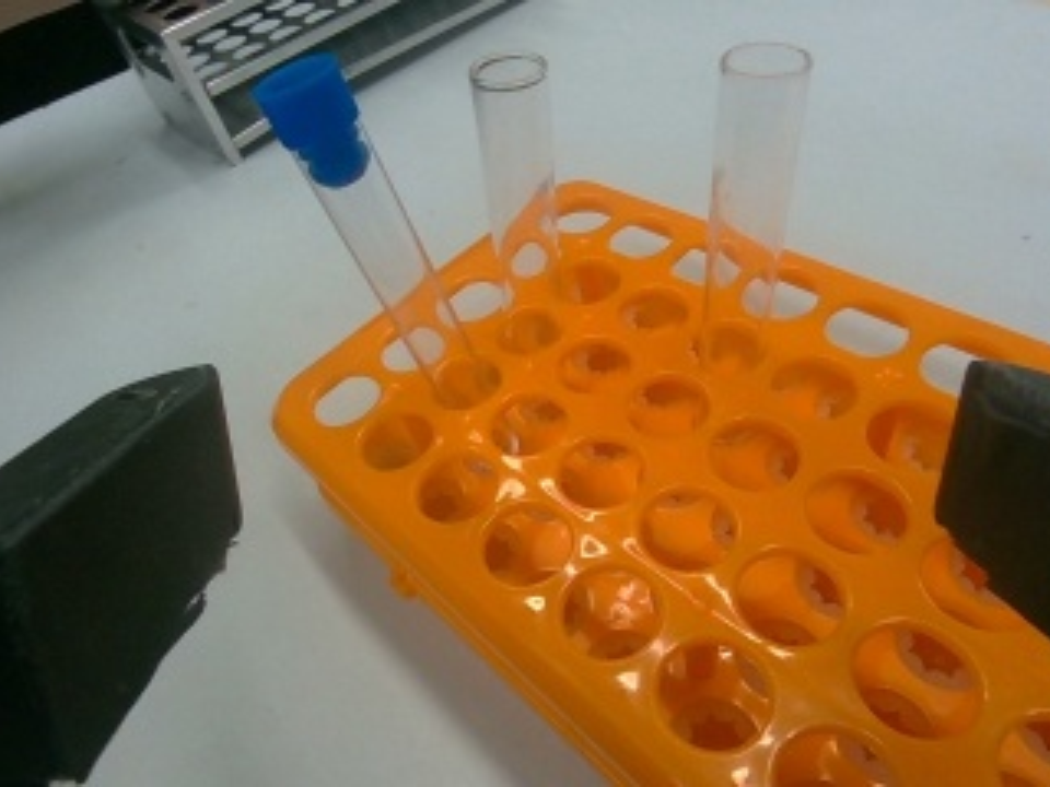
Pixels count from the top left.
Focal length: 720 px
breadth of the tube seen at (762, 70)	15 millimeters
